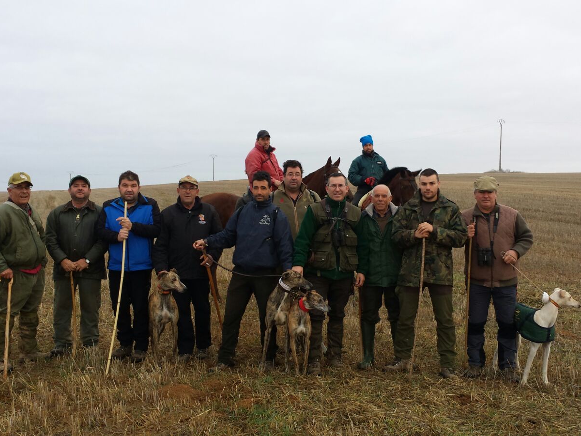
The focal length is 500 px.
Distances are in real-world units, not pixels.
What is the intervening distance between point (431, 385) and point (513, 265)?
69.0 inches

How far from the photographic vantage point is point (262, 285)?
624 centimetres

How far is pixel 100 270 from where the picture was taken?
6.81 metres

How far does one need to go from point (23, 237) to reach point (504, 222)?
5911mm

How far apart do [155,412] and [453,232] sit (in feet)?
12.3

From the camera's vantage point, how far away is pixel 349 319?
8.40 m

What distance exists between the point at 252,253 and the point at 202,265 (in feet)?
2.31

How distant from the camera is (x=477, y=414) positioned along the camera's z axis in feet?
15.9

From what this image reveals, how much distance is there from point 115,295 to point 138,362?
907 millimetres

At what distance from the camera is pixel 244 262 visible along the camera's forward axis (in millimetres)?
6179

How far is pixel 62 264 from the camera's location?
6530 mm

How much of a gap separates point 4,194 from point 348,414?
62.1 metres

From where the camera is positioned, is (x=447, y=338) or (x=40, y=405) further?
(x=447, y=338)

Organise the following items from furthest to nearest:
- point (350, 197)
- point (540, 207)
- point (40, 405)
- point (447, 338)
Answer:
point (540, 207) → point (350, 197) → point (447, 338) → point (40, 405)

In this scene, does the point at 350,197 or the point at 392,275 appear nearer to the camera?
the point at 392,275

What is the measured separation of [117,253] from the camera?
6476mm

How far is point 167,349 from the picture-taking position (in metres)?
7.10

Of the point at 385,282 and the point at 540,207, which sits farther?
the point at 540,207

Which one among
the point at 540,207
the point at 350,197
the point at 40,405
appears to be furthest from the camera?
the point at 540,207

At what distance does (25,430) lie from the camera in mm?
4551

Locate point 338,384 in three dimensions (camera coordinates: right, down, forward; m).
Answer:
(0.53, 1.85, 5.59)

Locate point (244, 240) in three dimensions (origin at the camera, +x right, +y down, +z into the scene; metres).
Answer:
(-0.57, 0.28, 6.25)

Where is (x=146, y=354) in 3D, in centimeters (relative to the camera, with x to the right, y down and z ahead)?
(-187, 178, 657)
